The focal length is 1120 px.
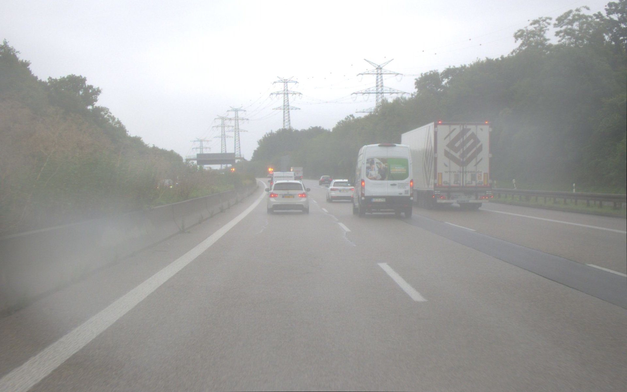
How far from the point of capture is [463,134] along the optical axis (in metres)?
48.9

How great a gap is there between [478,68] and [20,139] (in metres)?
35.2

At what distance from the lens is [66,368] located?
357 inches

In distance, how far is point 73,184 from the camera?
57.1 ft

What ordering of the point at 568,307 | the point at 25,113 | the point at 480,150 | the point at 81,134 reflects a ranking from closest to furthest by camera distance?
the point at 568,307, the point at 25,113, the point at 81,134, the point at 480,150

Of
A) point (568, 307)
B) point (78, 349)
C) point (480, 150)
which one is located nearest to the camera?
point (78, 349)

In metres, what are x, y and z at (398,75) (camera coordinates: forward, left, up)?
(49.02, -3.83, 5.05)

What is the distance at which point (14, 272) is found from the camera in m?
12.7

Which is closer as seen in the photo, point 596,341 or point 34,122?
point 596,341

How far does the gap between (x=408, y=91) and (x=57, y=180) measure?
107ft

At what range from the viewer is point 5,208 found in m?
12.7

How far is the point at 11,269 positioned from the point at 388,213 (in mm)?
28295

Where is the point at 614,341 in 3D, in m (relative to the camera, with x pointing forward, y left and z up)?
(10.54, -2.86, -1.40)

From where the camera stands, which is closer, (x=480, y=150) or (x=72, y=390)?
(x=72, y=390)

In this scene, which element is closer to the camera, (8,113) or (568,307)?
(568,307)

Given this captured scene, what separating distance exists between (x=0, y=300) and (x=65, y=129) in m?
8.60

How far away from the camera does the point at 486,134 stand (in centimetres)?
4889

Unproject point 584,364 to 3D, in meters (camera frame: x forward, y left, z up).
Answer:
(9.33, -2.28, -1.43)

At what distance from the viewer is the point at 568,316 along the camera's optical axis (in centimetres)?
1217

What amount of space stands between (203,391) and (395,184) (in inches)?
1278

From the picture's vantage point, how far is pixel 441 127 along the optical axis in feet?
161

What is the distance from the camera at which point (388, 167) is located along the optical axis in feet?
132

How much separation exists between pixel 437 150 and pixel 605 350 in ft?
129
